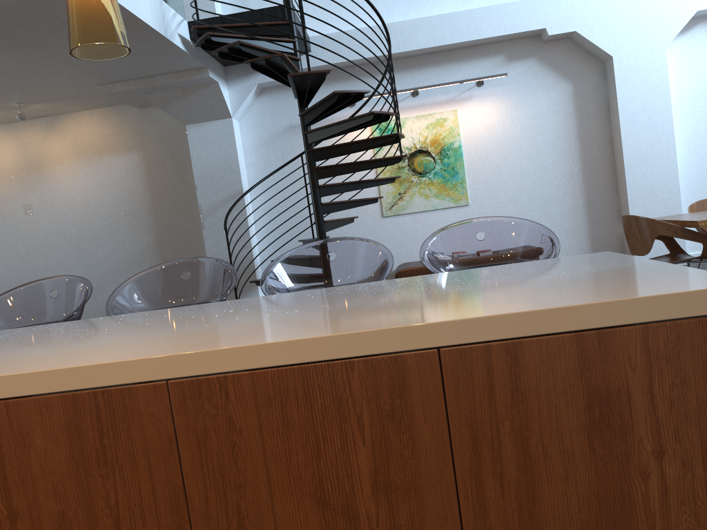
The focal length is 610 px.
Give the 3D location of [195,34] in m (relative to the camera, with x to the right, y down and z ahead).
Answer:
(-1.59, -2.32, 6.17)

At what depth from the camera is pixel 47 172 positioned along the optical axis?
26.8 feet

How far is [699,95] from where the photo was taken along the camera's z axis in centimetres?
739

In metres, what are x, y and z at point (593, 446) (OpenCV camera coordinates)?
(0.47, 0.36, 1.20)

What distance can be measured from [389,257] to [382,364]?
120 centimetres

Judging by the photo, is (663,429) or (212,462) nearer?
(663,429)

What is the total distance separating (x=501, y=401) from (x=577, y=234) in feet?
22.8

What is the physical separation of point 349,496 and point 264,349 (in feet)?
1.14

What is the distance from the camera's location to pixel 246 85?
297 inches

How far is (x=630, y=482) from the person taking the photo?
1198 mm

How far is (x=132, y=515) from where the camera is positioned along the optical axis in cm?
130

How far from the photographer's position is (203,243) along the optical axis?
8083 millimetres

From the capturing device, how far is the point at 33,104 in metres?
7.39

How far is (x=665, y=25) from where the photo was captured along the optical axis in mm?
7079

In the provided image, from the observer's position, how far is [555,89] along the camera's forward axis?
7531 mm

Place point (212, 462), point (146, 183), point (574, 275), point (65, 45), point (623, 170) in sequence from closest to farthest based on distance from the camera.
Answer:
point (212, 462) < point (574, 275) < point (65, 45) < point (623, 170) < point (146, 183)

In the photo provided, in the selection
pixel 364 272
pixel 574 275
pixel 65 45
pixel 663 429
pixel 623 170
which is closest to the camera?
pixel 663 429

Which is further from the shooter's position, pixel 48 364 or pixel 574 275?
pixel 574 275

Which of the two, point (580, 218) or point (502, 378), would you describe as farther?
point (580, 218)

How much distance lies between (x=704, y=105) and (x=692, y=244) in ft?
5.51

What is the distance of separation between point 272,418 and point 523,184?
273 inches

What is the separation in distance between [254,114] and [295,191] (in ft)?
3.68

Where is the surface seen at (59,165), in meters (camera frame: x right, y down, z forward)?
(-3.92, -1.32, 8.16)
